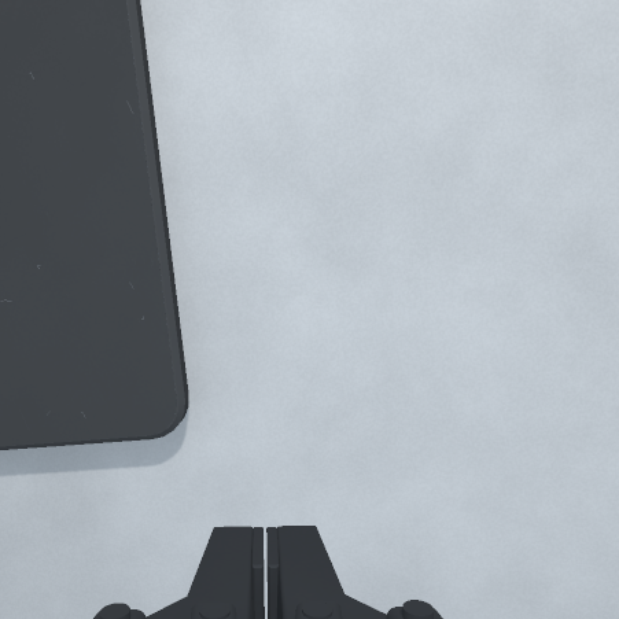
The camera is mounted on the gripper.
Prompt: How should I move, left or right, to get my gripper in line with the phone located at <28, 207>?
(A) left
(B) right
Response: A

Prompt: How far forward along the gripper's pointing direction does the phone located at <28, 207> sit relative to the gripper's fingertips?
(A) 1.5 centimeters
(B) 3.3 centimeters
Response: B

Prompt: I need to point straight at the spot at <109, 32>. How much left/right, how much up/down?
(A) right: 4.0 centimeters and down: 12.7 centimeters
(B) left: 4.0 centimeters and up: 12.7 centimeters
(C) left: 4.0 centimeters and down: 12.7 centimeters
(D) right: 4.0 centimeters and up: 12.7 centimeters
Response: B

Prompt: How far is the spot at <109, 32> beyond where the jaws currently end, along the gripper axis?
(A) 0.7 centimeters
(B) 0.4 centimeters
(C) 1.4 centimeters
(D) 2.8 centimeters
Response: D

